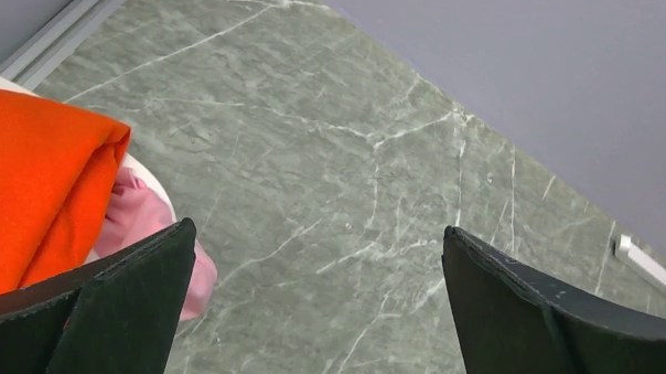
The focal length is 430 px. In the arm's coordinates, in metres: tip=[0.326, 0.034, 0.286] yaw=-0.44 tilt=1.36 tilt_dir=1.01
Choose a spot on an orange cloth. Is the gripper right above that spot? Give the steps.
Orange cloth: pixel (53, 155)
Spot straight below the gripper: (203, 306)
Gap right in the image ≈ -0.099 m
Gap up in the image ≈ 0.058 m
Image right, in the arm's axes = (cos(yaw), sin(yaw)) = (cos(-0.44), sin(-0.44)) = (0.905, -0.426)
Image up, in the arm's axes = (-sin(yaw), cos(yaw)) = (0.426, 0.905)
Move = gap right × image right + gap up × image up = -0.099 × (0.905, -0.426) + 0.058 × (0.426, 0.905) = (-0.065, 0.095) m
New position = tip + move = (0.326, 0.034) + (-0.065, 0.095) = (0.261, 0.129) m
Distance to move = √((-0.065)² + 0.095²) = 0.115 m
Lined up (within 0.02 m)? 0.115 ≥ 0.02, so no
